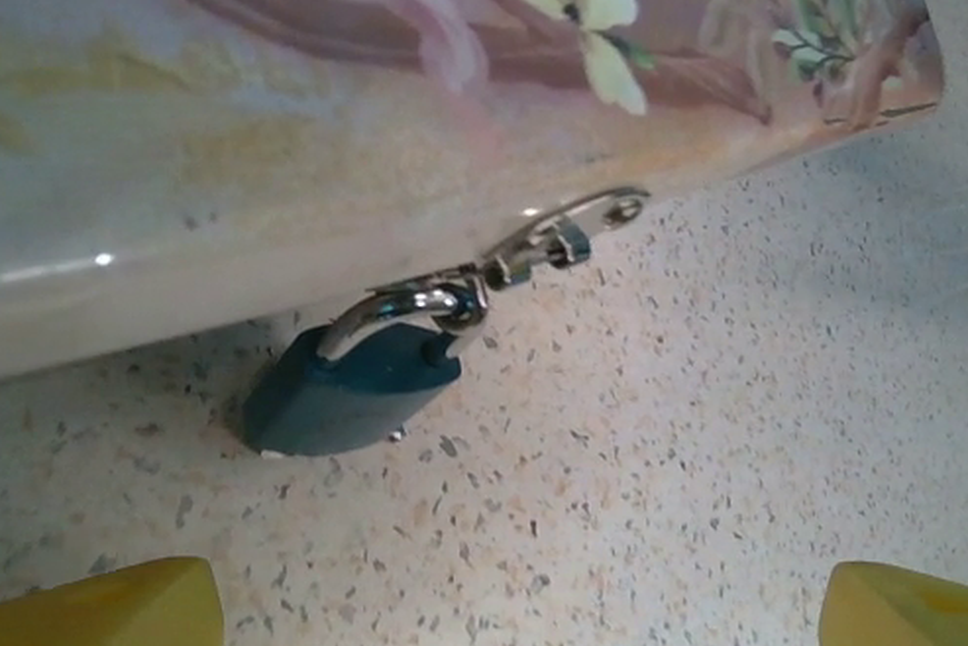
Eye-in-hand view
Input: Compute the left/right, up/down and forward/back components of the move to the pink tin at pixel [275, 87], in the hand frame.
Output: Left 2cm; up 6cm; back 2cm.
